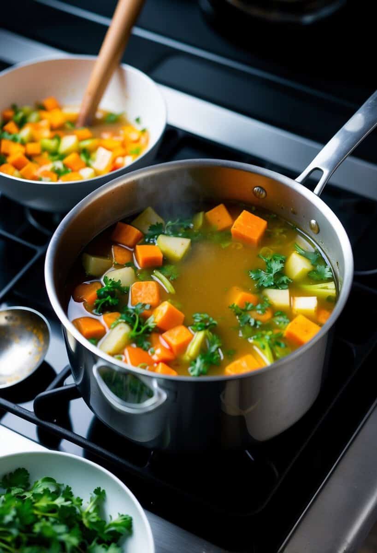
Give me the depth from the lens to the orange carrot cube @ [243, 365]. About 0.707 m
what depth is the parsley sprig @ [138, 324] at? About 0.738 m
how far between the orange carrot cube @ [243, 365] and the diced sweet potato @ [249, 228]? About 0.132 m
